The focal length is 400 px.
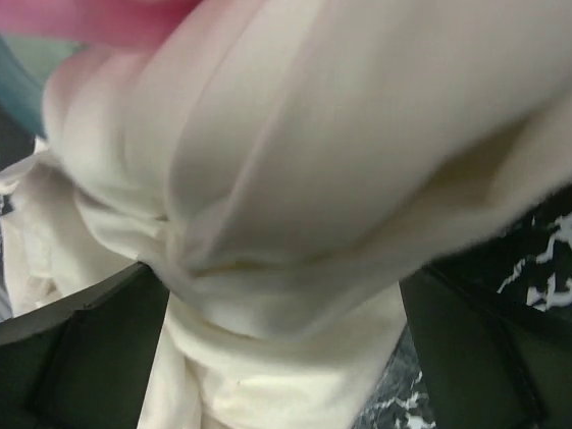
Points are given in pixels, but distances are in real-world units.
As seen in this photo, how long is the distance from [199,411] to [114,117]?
0.577 ft

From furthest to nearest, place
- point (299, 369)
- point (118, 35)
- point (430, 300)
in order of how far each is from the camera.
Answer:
point (299, 369) > point (430, 300) > point (118, 35)

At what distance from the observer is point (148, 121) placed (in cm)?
8.8

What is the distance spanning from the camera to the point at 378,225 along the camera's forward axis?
8.8 cm

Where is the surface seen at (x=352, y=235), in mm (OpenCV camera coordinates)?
(15, 5, 88)

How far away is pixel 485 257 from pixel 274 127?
0.340 ft

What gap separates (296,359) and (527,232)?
93mm

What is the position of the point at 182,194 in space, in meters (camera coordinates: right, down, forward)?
(-0.024, -0.005, 0.092)

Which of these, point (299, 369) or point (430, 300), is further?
point (299, 369)

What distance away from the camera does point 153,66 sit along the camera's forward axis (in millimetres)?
86

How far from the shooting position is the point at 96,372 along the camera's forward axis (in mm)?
91

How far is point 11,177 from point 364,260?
0.184 m

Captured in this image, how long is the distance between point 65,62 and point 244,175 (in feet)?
0.212

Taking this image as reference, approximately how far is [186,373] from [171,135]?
144mm

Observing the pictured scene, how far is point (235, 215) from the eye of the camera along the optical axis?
0.281 ft

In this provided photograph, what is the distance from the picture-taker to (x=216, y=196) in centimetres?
9.0

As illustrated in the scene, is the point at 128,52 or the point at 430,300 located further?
the point at 430,300

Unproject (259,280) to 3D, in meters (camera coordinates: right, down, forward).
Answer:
(-0.007, 0.017, 0.100)

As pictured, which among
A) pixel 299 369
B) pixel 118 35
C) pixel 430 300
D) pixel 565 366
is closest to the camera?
pixel 565 366

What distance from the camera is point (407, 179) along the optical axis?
78 millimetres

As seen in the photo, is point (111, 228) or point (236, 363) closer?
point (111, 228)

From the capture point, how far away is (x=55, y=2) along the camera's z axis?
0.073 m

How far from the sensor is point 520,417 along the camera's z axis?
0.237ft
